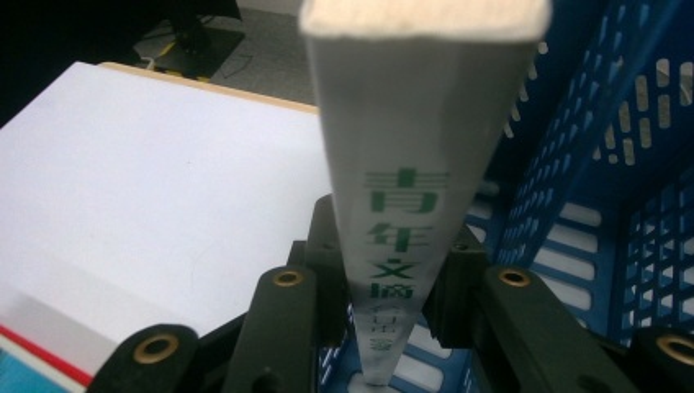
What is the depth value of the spot at pixel (601, 228)?
Answer:
about 283 millimeters
Along the viewing direction, how far away is the spot at pixel (560, 226)?
Answer:
about 288 millimeters
So how far away from us is the spot at pixel (123, 49) in this picture?
Answer:
about 1388 millimeters
Could you check if the spot at pixel (608, 320) is closer to the camera than 200 millimeters? (yes/no)
Answer:
no
I want to know how far the spot at pixel (35, 184) is from the spot at pixel (608, 320).
Answer:
about 554 millimeters
Tell me the distance from the camera to the spot at pixel (498, 354).
Answer:
about 70 millimeters
How far is the spot at pixel (123, 49) located from the spot at pixel (49, 210)?
Answer:
about 1313 millimeters
